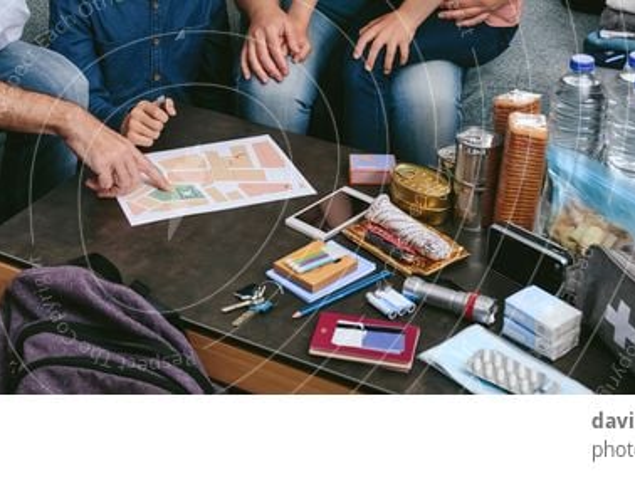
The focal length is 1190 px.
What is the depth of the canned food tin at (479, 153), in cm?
138.2
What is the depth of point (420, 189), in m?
1.42
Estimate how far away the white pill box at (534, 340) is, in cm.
118.4
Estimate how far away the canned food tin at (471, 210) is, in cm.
141.0
